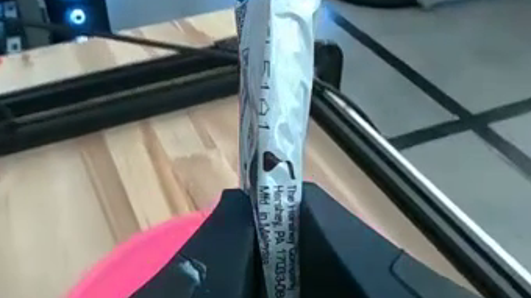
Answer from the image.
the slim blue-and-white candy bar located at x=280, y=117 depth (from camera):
10 centimetres
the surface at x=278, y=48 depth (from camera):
10 centimetres
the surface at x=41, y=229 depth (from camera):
37 centimetres
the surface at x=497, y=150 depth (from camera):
180 centimetres
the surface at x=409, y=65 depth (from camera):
220 centimetres
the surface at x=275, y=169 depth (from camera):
9 centimetres
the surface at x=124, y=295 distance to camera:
22 centimetres
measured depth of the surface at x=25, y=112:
46 centimetres
